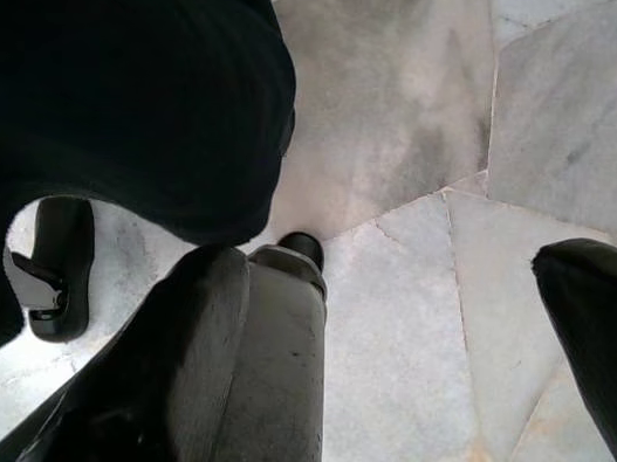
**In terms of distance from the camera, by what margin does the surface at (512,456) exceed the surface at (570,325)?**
21.3 inches

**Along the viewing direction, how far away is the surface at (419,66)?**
22.5 inches

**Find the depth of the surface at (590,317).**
3.1 inches

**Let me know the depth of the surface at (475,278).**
23.6 inches

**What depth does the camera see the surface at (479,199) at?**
23.1 inches

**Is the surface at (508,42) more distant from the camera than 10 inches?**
Yes

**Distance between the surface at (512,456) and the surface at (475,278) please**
9.9 inches

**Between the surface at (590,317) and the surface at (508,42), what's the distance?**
23.0 inches

